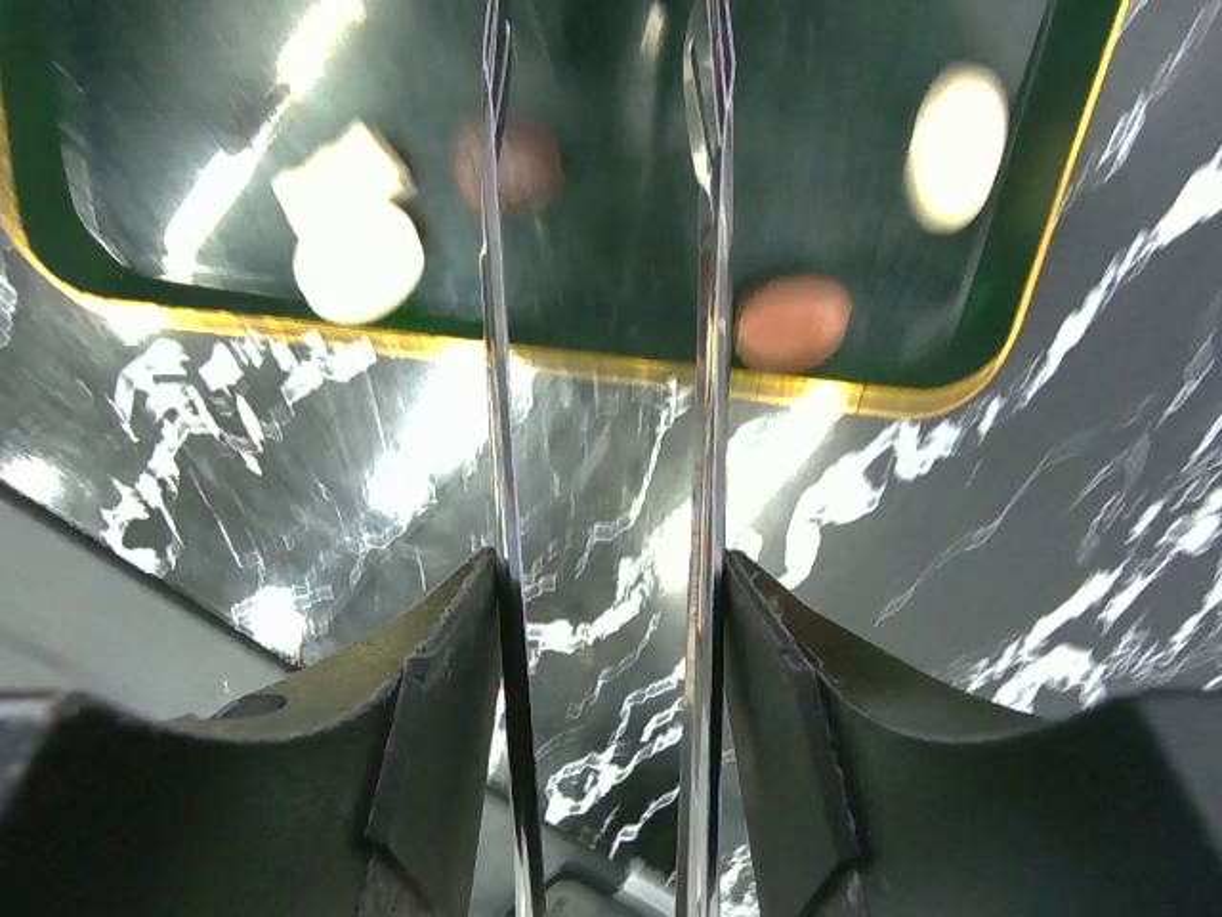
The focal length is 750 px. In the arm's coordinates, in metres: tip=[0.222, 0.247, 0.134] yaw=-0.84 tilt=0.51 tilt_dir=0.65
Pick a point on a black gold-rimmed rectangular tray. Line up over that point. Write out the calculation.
Black gold-rimmed rectangular tray: at (142, 157)
Going straight down, the gripper lands at: (598, 393)
Gap right in the picture ≈ -0.138 m
Gap up in the picture ≈ 0.081 m
Picture right, in the arm's axes = (cos(yaw), sin(yaw)) = (cos(-0.84), sin(-0.84)) = (0.667, -0.745)
Picture up, in the arm's axes = (-sin(yaw), cos(yaw)) = (0.745, 0.667)
Move = gap right × picture right + gap up × picture up = -0.138 × (0.667, -0.745) + 0.081 × (0.745, 0.667) = (-0.032, 0.157) m
New position = tip + move = (0.222, 0.247) + (-0.032, 0.157) = (0.190, 0.404) m
Length of the move = √((-0.032)² + 0.157²) = 0.160 m
Lined up to begin with (within 0.02 m)? 0.160 ≥ 0.02, so no
